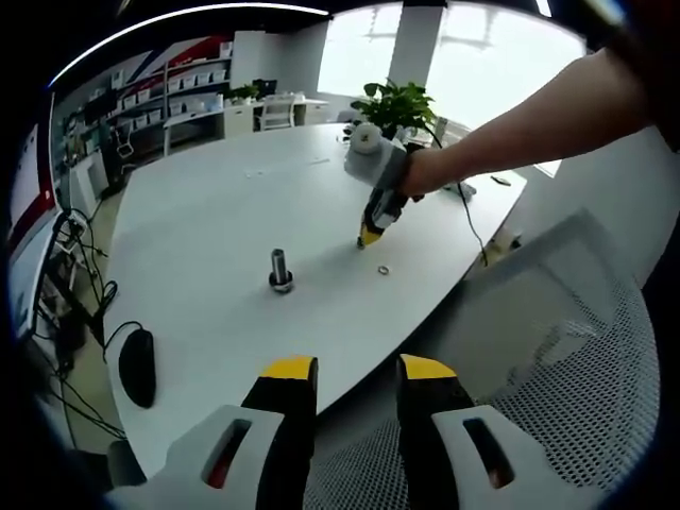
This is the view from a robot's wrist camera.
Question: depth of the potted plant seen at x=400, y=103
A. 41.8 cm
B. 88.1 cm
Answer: B. 88.1 cm

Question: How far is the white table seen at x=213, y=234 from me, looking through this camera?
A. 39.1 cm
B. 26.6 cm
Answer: A. 39.1 cm

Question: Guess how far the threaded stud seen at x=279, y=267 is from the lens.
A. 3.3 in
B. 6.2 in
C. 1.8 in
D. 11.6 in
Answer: D. 11.6 in

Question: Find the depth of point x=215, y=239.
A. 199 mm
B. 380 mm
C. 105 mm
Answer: B. 380 mm

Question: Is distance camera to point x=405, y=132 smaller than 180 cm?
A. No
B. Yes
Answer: B. Yes

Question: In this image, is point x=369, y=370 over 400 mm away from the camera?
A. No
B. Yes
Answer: A. No

